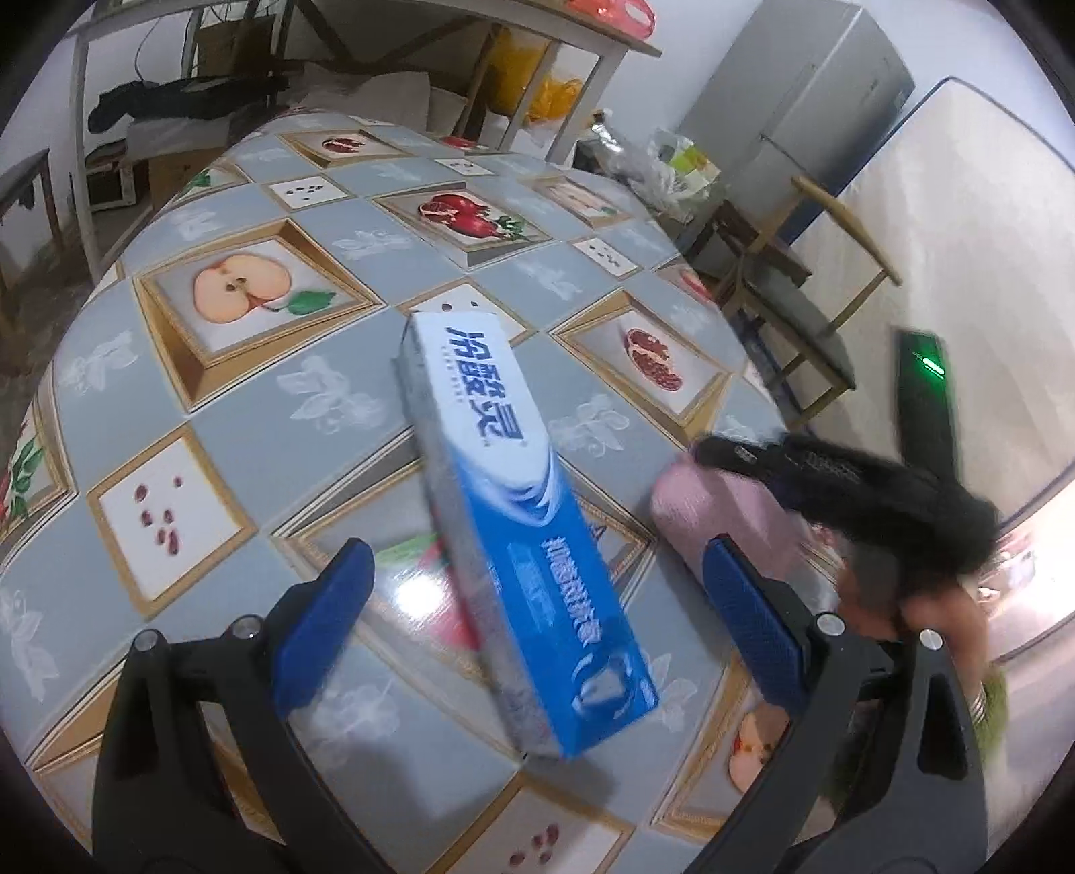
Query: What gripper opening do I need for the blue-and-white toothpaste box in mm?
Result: Probably around 55 mm.
